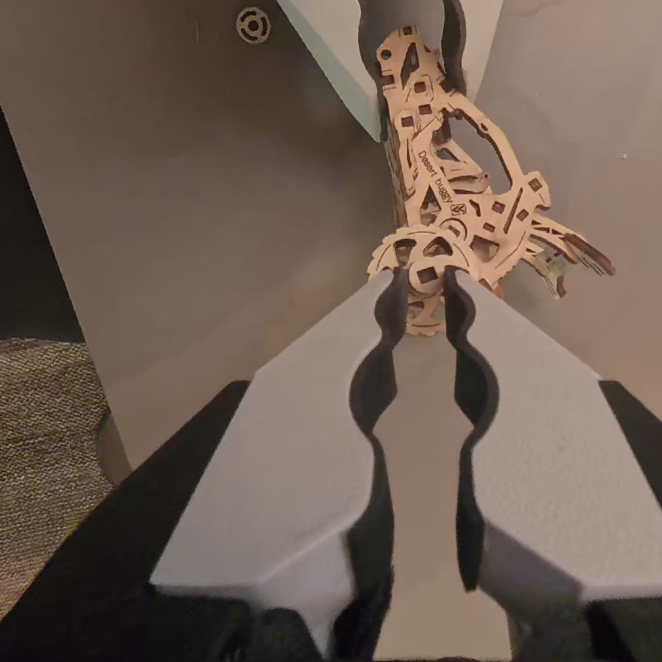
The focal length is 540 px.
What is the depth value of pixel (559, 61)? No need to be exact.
Approx. 21 centimetres
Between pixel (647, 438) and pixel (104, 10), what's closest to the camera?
Pixel (647, 438)
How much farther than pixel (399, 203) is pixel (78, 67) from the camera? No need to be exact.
Approx. 4 centimetres
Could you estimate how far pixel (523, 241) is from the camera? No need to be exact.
Approx. 17 centimetres
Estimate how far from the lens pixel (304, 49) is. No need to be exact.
Approx. 22 centimetres
